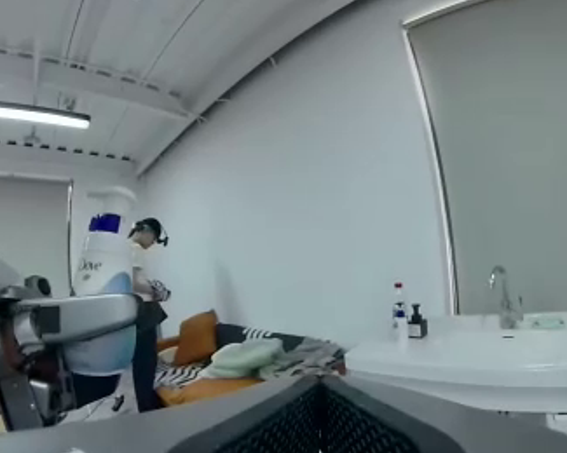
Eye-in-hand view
Estimate how far from the lens the sink cabinet at (531, 358) is.
~0.47 metres
how far is it the point at (215, 251) to the sink cabinet at (531, 358)
~2.23 metres
Does the point at (163, 171) fall at a range of less than 1 metre from the camera? True or false?
False
How far off is the point at (382, 108) from whoever took this picture?
~1.27 metres
